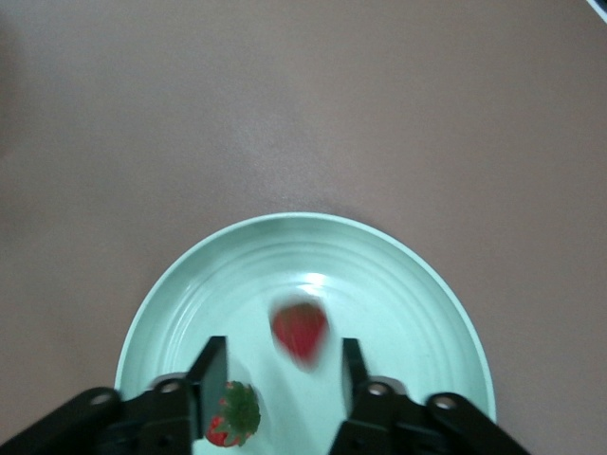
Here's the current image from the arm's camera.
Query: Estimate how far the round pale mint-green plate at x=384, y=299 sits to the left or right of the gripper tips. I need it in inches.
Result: Right 2.2 in
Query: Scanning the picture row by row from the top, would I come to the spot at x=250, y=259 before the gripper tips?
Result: Yes
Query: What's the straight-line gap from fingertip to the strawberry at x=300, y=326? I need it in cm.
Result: 4.7 cm
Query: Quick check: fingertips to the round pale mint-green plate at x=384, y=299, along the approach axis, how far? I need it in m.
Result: 0.050 m
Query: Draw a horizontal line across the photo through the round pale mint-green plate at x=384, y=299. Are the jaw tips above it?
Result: No
